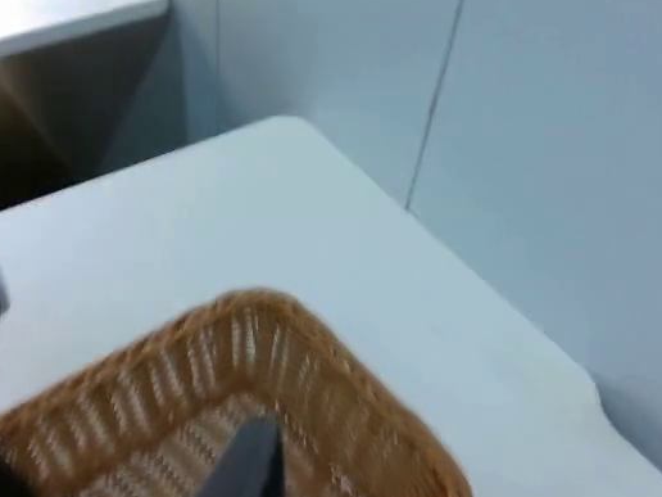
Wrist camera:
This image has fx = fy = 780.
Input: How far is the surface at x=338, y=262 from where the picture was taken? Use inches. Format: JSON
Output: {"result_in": 31.4}
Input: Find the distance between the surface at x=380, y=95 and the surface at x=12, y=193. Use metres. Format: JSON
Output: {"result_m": 1.075}
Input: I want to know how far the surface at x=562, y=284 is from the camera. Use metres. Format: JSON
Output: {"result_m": 0.741}
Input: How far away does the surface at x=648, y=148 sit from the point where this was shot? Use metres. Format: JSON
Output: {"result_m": 0.612}
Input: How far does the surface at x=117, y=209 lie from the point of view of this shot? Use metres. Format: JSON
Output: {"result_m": 0.813}
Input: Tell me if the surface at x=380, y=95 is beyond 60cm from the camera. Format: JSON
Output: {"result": true}
